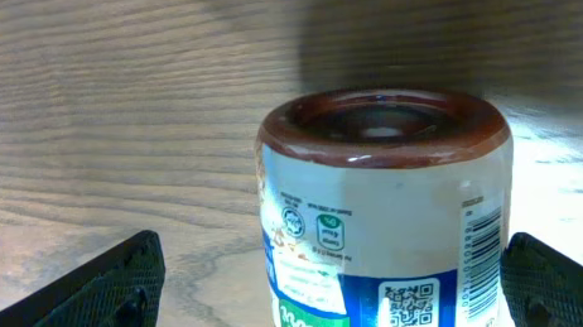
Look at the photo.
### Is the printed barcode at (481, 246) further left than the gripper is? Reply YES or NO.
NO

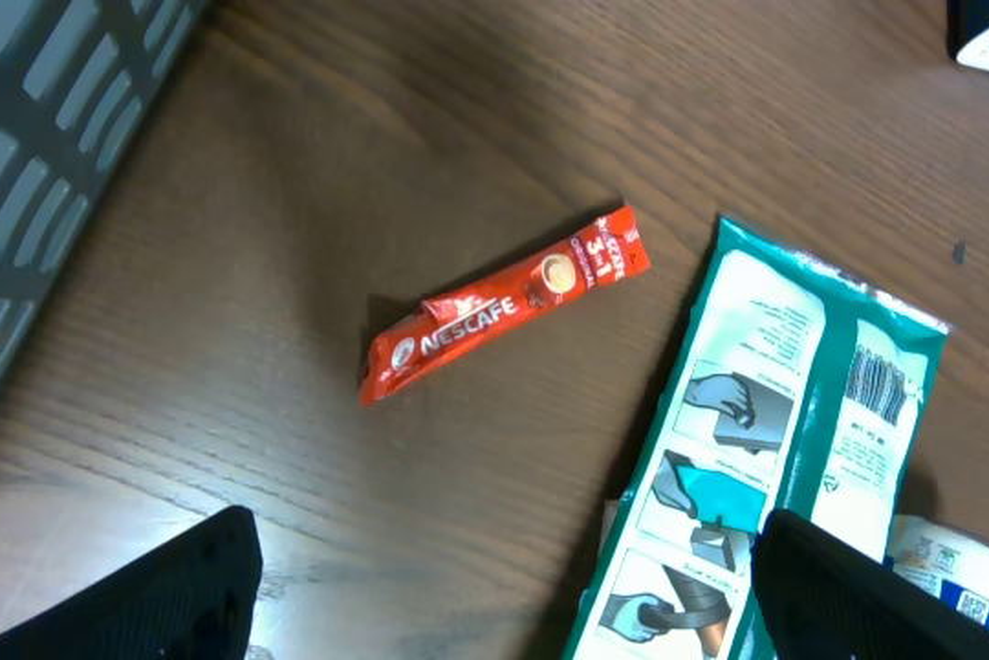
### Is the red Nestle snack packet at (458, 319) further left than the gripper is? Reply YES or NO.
YES

